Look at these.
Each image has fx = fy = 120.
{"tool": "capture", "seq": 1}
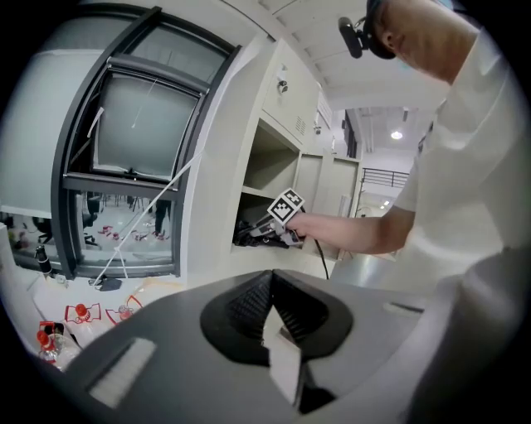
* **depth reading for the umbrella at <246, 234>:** 17.3 in
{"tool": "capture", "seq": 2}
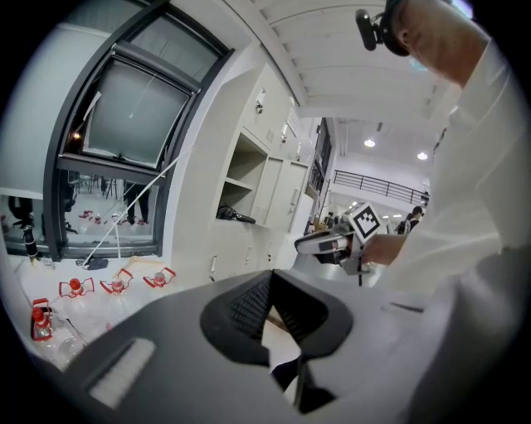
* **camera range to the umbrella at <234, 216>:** 25.3 in
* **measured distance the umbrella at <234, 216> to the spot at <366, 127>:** 226.9 in
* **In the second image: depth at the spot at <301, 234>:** 63.6 in
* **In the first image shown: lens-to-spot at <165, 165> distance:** 31.8 in
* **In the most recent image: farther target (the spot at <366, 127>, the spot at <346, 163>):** the spot at <346, 163>
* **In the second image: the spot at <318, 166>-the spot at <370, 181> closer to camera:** the spot at <318, 166>
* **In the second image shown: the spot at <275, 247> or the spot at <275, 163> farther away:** the spot at <275, 247>
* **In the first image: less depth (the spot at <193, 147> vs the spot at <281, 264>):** the spot at <281, 264>
